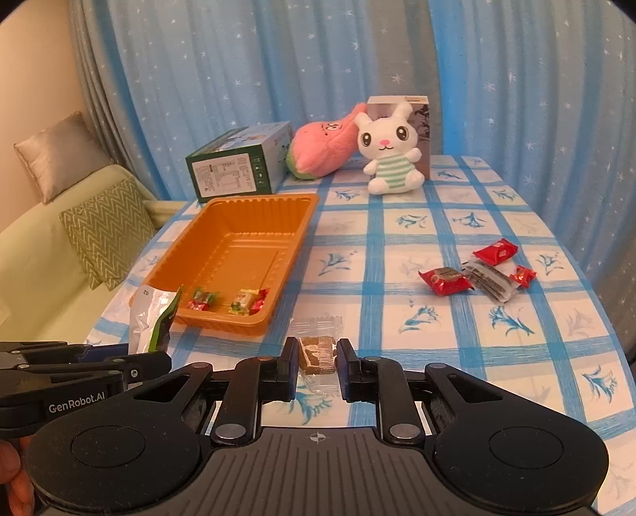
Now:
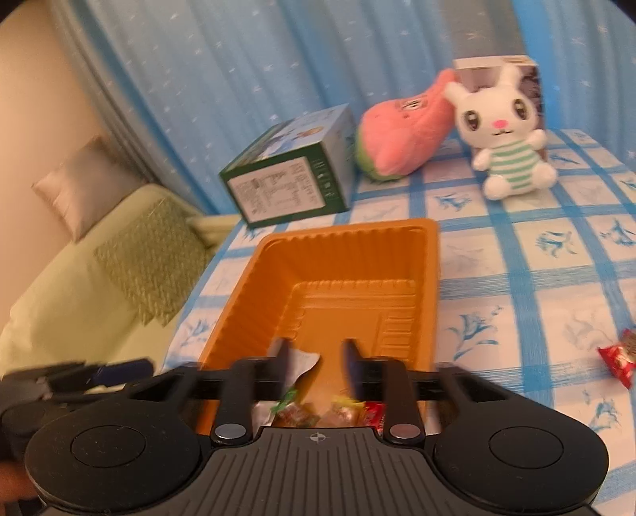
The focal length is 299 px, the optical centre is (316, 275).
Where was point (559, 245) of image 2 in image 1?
[413, 222]
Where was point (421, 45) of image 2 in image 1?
[358, 81]
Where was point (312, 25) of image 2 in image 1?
[279, 54]
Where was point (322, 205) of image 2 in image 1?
[255, 189]
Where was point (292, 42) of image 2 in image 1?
[260, 65]
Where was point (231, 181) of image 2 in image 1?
[193, 165]
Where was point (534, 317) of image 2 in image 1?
[379, 258]
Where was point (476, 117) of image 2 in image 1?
[369, 137]
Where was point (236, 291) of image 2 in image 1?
[188, 227]
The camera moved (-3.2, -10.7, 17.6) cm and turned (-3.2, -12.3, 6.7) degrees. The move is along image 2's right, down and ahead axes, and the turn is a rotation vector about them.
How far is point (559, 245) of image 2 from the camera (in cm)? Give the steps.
In image 1: (413, 222)
Lens distortion: too large to triangulate
Depth ≈ 26.7 cm
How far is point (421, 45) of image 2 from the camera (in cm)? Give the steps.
In image 1: (358, 81)
Lens distortion: too large to triangulate
Depth ≈ 51.0 cm
